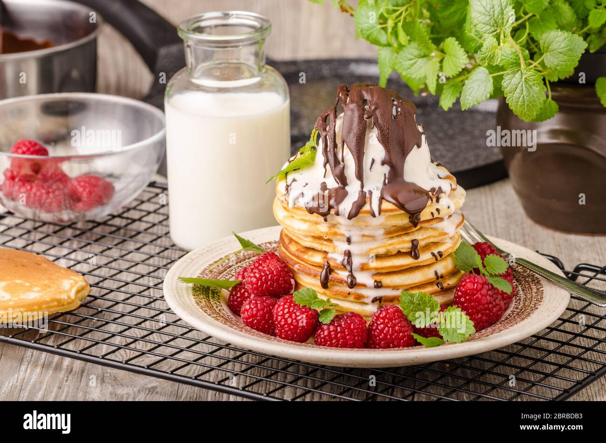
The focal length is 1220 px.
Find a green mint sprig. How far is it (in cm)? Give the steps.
Pixel: (433, 316)
Edge pixels: (400, 299), (468, 336)
Apparent size = sqrt((468 - 400)^2 + (336 - 299)^2) = 77 px
Actual size ≈ 3.5 cm
Distance from the camera = focal length * actual size / apparent size = 1220 * 3.5 / 77 = 55.5 cm
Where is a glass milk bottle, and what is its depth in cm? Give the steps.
Pixel: (224, 129)
Edge pixels: (215, 238), (233, 11)
Apparent size = sqrt((233 - 215)^2 + (238 - 11)^2) = 228 px
Actual size ≈ 12.8 cm
Distance from the camera = focal length * actual size / apparent size = 1220 * 12.8 / 228 = 68.5 cm
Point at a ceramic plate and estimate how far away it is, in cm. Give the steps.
Pixel: (230, 326)
Edge pixels: (167, 299), (554, 320)
Apparent size = sqrt((554 - 167)^2 + (320 - 299)^2) = 388 px
Actual size ≈ 17.8 cm
Distance from the camera = focal length * actual size / apparent size = 1220 * 17.8 / 388 = 56.0 cm
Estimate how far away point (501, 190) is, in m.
0.809
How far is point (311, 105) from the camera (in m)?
0.895
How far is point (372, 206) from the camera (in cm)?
54.7
